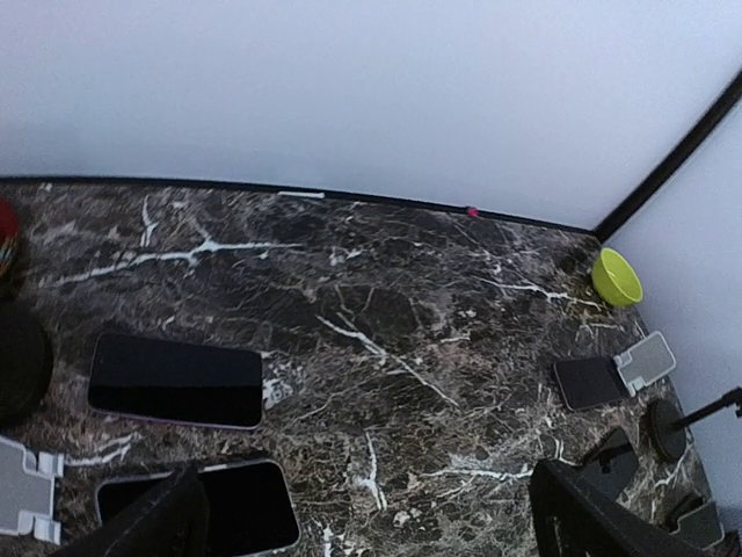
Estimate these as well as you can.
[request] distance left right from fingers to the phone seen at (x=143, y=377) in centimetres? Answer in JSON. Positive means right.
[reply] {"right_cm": -18.0}
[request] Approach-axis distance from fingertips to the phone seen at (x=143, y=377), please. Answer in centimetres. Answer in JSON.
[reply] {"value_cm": 16.3}
